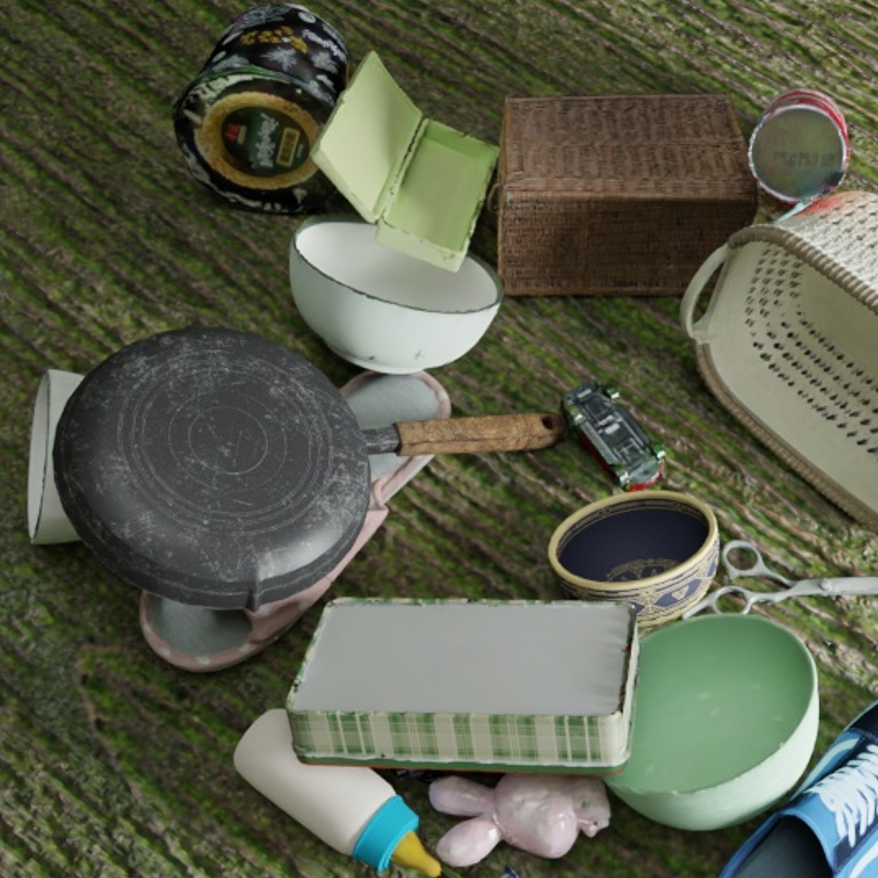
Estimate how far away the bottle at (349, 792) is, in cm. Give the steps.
Opposite edges: (243, 733), (440, 872)
Real span parallel to the image plane ≈ 14.8 cm
Apparent span = √((440 - 243)² + (872 - 733)²) = 241 px
Focal length ≈ 1500 px
Depth = focal length × real span / apparent span = 1500 × 14.8 / 241 = 92.1 cm
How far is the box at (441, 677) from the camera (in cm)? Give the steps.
Opposite edges: (295, 677), (633, 688)
Real span parallel to the image plane ≈ 20.7 cm
Apparent span = √((633 - 295)² + (688 - 677)²) = 338 px
Depth = focal length × real span / apparent span = 1500 × 20.7 / 338 = 91.9 cm
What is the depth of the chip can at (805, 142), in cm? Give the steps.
Opposite edges: (795, 89), (795, 207)
Real span parallel to the image plane ≈ 8.8 cm
Apparent span = 207 - 89 = 118 px
Depth = focal length × real span / apparent span = 1500 × 8.8 / 118 = 111.9 cm
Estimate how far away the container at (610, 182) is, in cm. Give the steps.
Opposite edges: (495, 194), (756, 196)
Real span parallel to the image plane ≈ 19.8 cm
Apparent span = √((756 - 495)² + (196 - 194)²) = 261 px
Depth = focal length × real span / apparent span = 1500 × 19.8 / 261 = 113.8 cm
